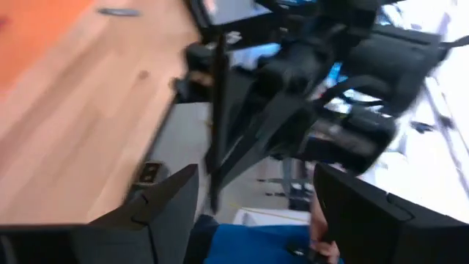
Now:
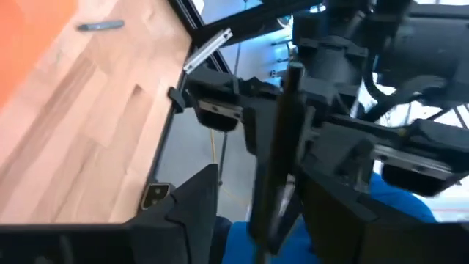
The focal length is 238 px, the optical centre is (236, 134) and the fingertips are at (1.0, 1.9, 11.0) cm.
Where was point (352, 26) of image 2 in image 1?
[332, 32]
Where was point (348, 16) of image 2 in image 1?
[329, 24]
